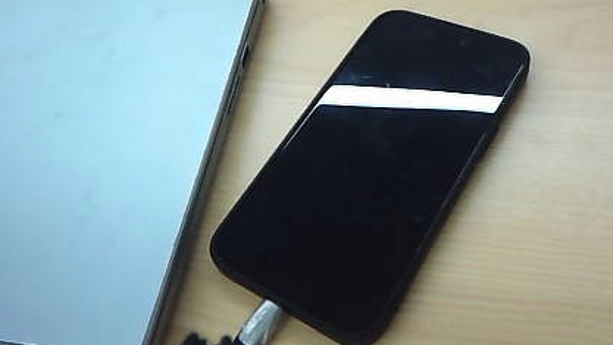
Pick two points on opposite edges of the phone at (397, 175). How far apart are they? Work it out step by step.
Real span: about 7.9 cm
Edges: (299, 120), (451, 205)
Span in pixels = sqrt((451 - 299)^2 + (205 - 120)^2) = 174 px
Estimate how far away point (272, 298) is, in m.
0.261
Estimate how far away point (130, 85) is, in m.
0.336
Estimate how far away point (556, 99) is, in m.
0.305
